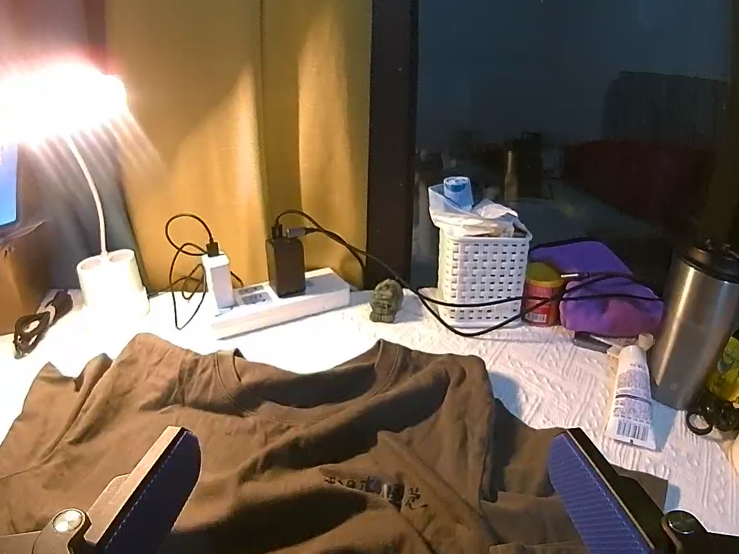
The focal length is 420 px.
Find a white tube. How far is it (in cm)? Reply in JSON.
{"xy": [629, 416], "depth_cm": 32.1}
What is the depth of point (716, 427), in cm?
29.9
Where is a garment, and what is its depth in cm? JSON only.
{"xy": [368, 535], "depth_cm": 24.9}
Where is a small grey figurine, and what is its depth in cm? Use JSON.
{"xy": [387, 296], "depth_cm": 49.6}
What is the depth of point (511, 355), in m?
0.439
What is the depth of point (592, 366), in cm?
41.0
